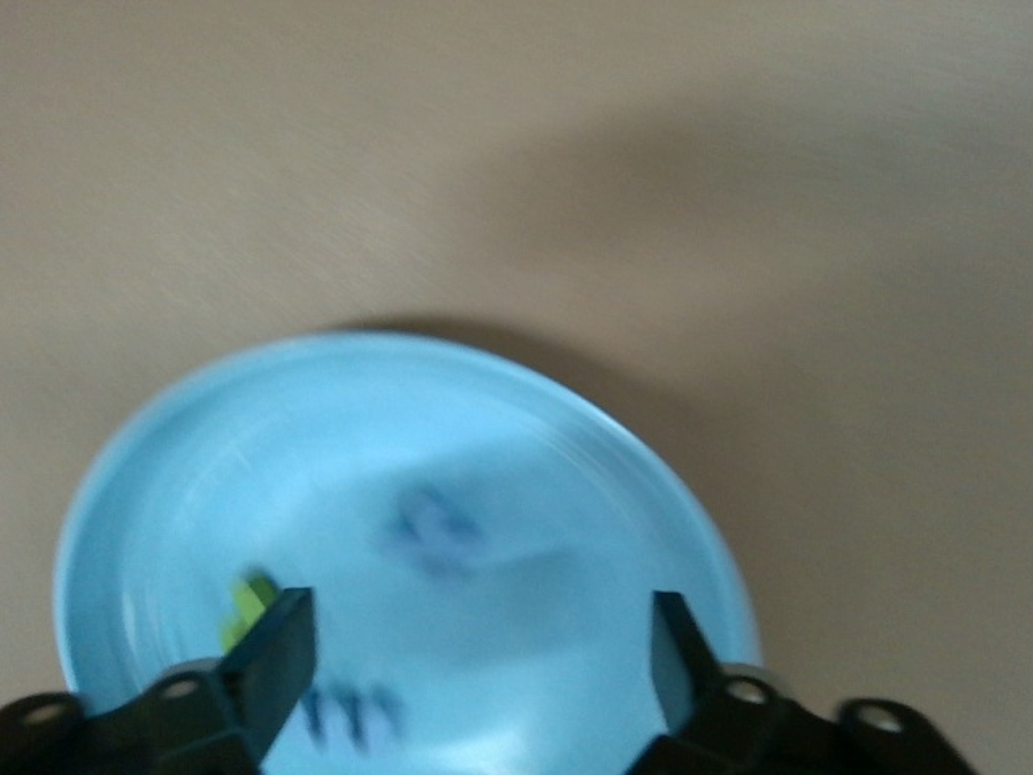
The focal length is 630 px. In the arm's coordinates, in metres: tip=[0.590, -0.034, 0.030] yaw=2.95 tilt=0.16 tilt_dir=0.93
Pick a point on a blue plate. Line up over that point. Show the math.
Blue plate: at (481, 532)
Going straight down, the gripper lands at: (495, 571)
Gap right in the image ≈ -0.004 m
Gap up in the image ≈ 0.014 m
Image right, in the arm's axes = (cos(yaw), sin(yaw)) = (cos(2.95), sin(2.95)) = (-0.982, 0.190)
Image up, in the arm's axes = (-sin(yaw), cos(yaw)) = (-0.190, -0.982)
Move = gap right × image right + gap up × image up = -0.004 × (-0.982, 0.190) + 0.014 × (-0.190, -0.982) = (0.001, -0.015) m
New position = tip + move = (0.590, -0.034) + (0.001, -0.015) = (0.591, -0.049) m
Length of the move = √(0.001² + (-0.015)²) = 0.015 m
Lined up already (within 0.02 m)? 0.015 < 0.02, so yes
